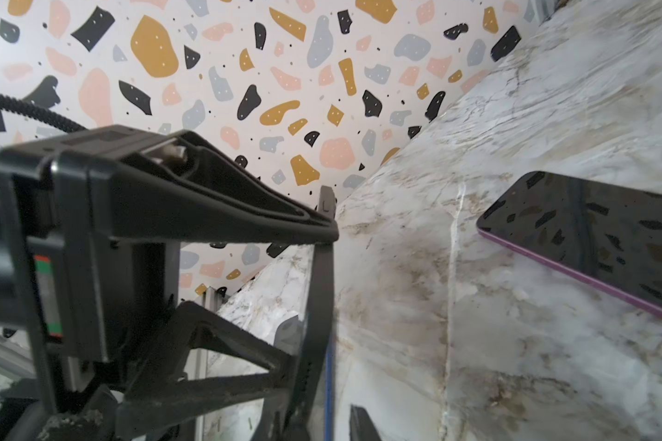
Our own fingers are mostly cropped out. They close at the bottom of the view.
I need to center on the pink-edged phone. Shift left or right? Answer: Right
Does the TCP fall short of the pink-edged phone after 7 cm along its heading? Answer: Yes
How far is the small black plug laterally from where the fingertips are? Answer: Left 0.6 cm
From the hand camera, give the pink-edged phone's vertical offset from the gripper centerline. Answer: Up 0.4 cm
